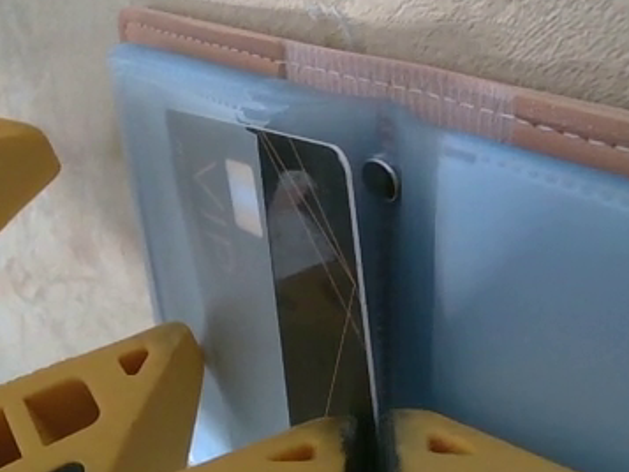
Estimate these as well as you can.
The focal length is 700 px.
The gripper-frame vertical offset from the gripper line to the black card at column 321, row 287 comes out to 16 mm up.
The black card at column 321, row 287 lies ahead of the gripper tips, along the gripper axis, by 14 mm.
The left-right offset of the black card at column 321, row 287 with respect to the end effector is 8 mm to the left.
